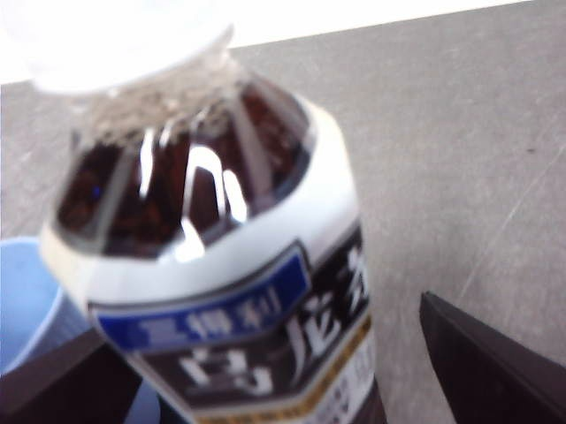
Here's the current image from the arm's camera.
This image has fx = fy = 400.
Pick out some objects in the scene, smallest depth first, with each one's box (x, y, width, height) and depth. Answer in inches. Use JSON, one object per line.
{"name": "oolong tea bottle", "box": [19, 0, 366, 424], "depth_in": 2.3}
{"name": "blue plastic cup", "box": [0, 237, 160, 187], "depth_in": 7.8}

